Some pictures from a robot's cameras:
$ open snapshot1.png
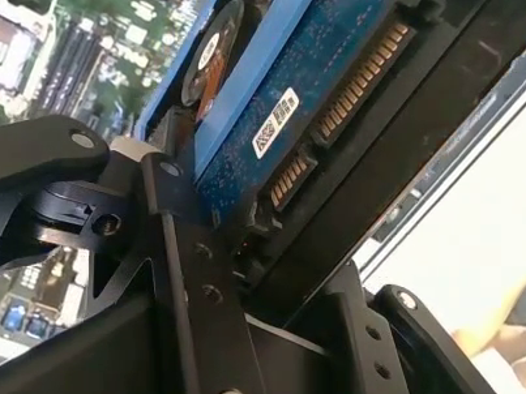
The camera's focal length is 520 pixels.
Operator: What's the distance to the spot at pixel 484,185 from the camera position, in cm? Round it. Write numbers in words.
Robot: Fifty-seven centimetres
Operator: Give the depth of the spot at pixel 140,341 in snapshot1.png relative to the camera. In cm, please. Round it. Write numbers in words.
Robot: Eight centimetres
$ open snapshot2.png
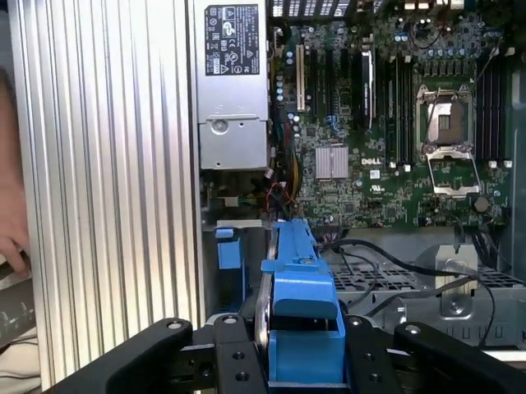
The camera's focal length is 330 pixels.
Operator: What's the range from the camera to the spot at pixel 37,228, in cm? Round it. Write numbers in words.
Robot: Forty-nine centimetres
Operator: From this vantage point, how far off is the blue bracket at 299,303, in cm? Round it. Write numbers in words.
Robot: Ten centimetres
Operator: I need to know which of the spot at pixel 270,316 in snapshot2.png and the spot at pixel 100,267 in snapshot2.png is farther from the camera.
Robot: The spot at pixel 100,267 in snapshot2.png
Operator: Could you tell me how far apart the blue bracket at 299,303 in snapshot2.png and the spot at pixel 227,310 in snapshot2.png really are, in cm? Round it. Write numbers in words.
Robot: Thirty-one centimetres
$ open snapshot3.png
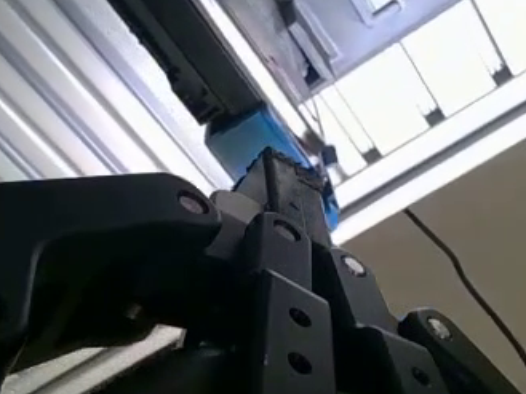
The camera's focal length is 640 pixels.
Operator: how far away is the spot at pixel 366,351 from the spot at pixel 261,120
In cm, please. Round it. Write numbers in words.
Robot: Nine centimetres
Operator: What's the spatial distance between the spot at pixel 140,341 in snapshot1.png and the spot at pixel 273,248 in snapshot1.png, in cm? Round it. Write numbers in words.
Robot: Four centimetres
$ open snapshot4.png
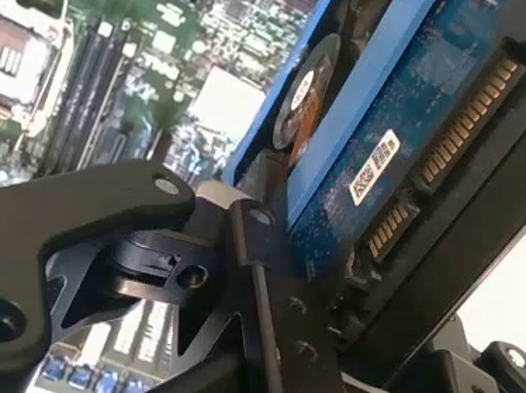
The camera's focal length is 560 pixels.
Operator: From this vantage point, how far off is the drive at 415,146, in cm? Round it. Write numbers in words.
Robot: Ten centimetres
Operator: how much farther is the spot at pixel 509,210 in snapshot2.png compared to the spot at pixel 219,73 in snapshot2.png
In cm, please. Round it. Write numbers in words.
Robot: Fifteen centimetres
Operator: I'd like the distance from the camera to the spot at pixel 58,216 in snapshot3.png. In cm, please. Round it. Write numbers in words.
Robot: Nine centimetres
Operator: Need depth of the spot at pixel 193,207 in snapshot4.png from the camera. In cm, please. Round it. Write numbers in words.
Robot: Eleven centimetres
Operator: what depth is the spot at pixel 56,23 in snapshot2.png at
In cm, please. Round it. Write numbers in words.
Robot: Forty-seven centimetres
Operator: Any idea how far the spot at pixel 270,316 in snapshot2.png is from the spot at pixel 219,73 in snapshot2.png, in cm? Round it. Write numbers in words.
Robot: Twenty-six centimetres
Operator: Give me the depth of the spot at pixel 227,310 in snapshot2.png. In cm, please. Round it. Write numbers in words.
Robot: Thirty-nine centimetres
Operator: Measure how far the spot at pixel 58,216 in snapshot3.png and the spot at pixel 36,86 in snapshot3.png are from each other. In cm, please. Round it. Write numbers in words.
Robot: Twenty-six centimetres
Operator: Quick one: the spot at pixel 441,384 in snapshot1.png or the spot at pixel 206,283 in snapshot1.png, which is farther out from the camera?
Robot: The spot at pixel 441,384 in snapshot1.png
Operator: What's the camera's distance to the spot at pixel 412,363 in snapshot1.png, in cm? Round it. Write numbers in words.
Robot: Eleven centimetres
